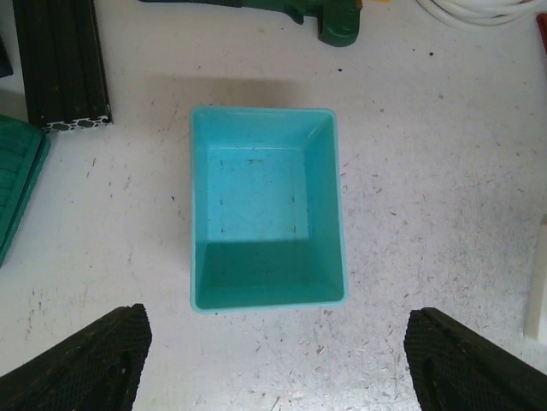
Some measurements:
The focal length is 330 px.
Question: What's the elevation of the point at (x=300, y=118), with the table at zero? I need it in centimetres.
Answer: The point at (x=300, y=118) is 5.5 cm above the table.

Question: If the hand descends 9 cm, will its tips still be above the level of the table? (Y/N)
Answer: Y.

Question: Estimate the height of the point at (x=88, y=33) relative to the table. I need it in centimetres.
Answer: Relative to the table, the height of the point at (x=88, y=33) is 1.5 cm.

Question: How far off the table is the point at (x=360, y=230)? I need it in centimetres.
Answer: The point at (x=360, y=230) is 0.0 cm above the table.

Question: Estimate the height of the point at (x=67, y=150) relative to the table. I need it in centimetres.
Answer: Relative to the table, the height of the point at (x=67, y=150) is 0.0 cm.

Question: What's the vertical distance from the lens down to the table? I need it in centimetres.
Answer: The camera is 30.4 cm above the table.

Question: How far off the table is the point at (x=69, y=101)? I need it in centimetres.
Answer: Relative to the table, the height of the point at (x=69, y=101) is 1.8 cm.

